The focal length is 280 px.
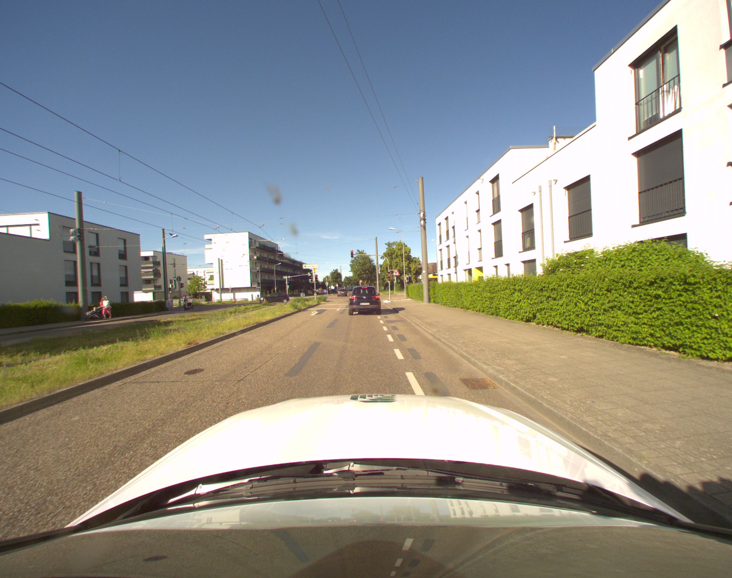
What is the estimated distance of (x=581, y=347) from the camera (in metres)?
5.58

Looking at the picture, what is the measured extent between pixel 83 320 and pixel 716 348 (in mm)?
31947

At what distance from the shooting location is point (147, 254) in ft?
228

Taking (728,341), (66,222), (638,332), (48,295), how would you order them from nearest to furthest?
(728,341), (638,332), (48,295), (66,222)

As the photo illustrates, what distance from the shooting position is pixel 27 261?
2190cm

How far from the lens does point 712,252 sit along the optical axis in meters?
6.99

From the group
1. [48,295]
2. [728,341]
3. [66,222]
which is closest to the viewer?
[728,341]

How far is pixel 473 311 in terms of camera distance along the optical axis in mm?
13515

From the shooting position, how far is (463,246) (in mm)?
23937

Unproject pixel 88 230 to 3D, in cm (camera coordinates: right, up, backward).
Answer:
(-2652, 557, -2697)

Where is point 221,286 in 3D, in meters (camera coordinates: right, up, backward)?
(-34.96, 0.50, -67.76)

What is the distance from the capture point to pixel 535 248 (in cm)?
1425

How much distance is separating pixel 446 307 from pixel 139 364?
596 inches

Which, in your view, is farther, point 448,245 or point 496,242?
point 448,245

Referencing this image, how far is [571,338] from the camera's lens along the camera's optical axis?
21.2ft

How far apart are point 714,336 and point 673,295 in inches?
31.7

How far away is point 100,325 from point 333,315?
14.1m

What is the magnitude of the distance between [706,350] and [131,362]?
10201 millimetres

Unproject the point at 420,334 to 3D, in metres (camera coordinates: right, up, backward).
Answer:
(1.74, -1.43, -8.86)

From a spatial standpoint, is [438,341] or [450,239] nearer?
[438,341]

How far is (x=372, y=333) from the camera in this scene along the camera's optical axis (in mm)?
9249

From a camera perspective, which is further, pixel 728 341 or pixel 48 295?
pixel 48 295

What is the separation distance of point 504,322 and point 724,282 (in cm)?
567
